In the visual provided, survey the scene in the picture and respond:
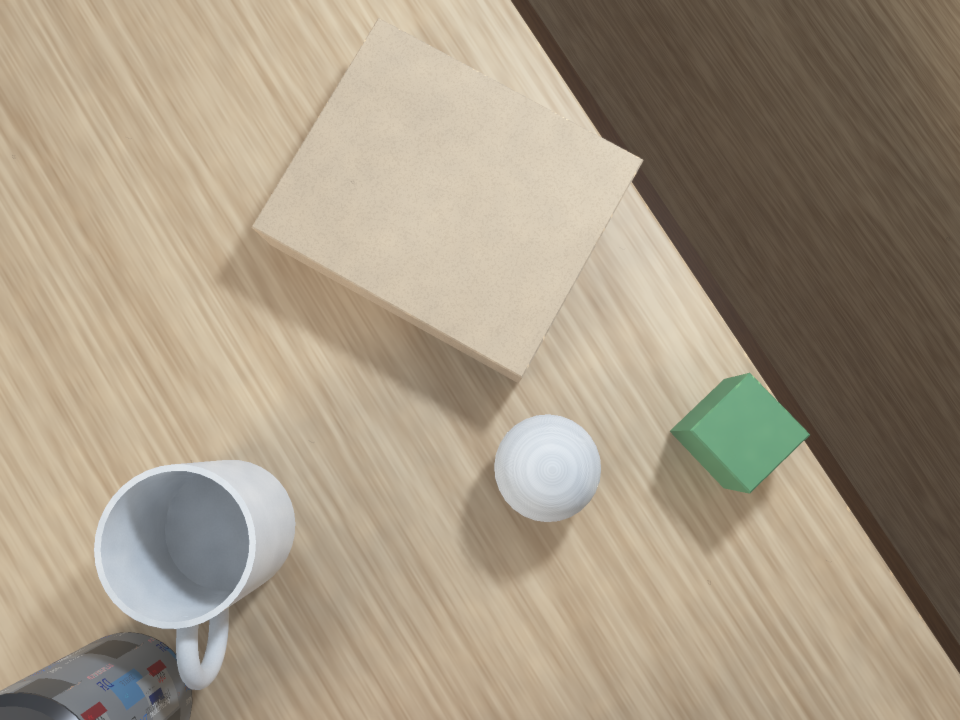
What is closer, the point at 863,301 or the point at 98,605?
the point at 98,605

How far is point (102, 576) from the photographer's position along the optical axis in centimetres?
35.5

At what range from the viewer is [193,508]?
0.43 meters

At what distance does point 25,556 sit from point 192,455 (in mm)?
108

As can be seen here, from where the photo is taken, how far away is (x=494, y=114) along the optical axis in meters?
0.42

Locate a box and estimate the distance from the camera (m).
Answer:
(447, 199), 0.413 m

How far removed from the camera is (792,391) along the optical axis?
1.14 metres

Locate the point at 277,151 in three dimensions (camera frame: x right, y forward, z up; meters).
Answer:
(-0.121, 0.456, 0.124)

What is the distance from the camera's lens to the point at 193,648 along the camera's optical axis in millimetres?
362

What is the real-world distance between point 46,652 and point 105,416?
5.27 inches

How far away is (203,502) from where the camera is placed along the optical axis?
0.43m

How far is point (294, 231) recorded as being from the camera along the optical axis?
0.41m

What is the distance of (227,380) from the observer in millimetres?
442

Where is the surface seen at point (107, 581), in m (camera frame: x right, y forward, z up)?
(-0.173, 0.355, -0.103)

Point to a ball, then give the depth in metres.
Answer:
[547, 468], 0.381 metres

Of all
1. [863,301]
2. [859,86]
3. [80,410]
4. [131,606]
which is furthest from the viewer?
[863,301]

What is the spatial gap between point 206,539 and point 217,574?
2.0 centimetres

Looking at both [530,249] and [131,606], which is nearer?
[131,606]

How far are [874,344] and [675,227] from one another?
1.284 ft
